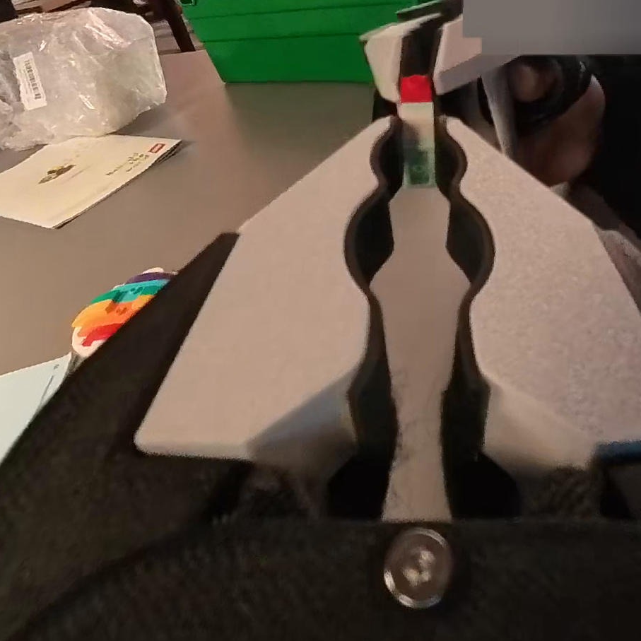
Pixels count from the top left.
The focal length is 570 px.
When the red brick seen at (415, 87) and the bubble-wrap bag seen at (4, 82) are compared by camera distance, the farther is the bubble-wrap bag.
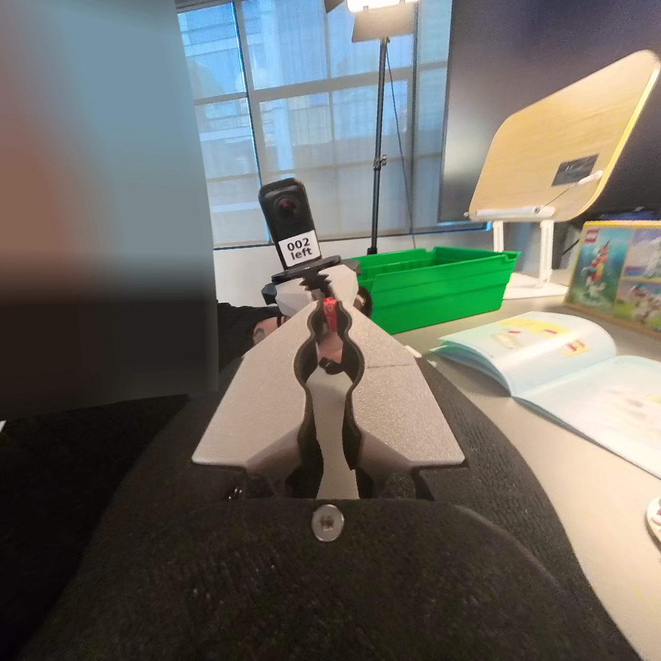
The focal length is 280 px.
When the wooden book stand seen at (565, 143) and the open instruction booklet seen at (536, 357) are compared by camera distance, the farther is the wooden book stand.
